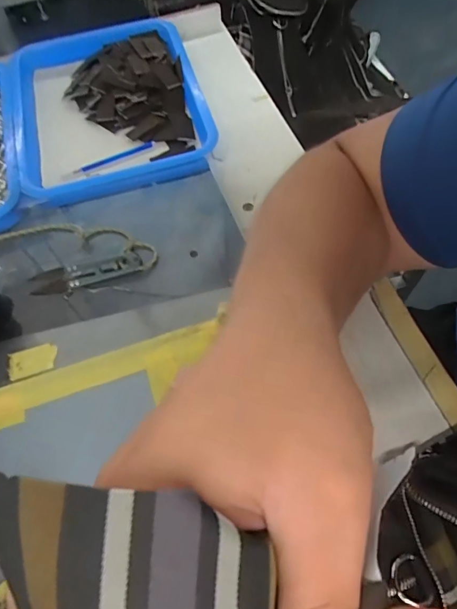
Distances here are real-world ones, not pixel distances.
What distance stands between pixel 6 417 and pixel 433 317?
449 mm

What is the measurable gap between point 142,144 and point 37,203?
13.6cm

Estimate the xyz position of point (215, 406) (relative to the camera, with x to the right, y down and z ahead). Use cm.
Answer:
(-0.4, 3.0, 12.6)

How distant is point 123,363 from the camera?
35.0 cm

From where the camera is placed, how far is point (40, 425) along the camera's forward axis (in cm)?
33.0

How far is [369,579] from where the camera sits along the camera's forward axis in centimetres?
13.1

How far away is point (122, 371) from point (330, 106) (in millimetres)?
628

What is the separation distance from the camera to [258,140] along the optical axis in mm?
497

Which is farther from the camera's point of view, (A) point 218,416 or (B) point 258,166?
(B) point 258,166

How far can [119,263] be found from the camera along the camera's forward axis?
395mm

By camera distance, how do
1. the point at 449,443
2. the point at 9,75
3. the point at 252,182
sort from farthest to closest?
1. the point at 9,75
2. the point at 252,182
3. the point at 449,443

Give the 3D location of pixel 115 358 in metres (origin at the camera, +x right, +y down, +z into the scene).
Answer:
(-0.095, 0.045, 0.352)

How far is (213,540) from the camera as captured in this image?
0.103 metres

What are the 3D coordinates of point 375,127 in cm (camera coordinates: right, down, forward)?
(11.3, -13.6, 32.4)

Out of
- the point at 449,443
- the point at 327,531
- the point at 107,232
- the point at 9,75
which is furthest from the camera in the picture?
the point at 9,75

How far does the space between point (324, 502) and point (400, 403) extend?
10.20 inches

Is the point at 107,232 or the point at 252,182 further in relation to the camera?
the point at 252,182

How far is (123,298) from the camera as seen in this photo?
38.4 cm

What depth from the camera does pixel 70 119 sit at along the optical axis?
20.80 inches

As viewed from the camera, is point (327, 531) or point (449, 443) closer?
point (327, 531)

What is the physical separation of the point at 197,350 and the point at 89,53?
475 mm

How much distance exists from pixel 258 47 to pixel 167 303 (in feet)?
1.578

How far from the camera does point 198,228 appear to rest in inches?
16.43
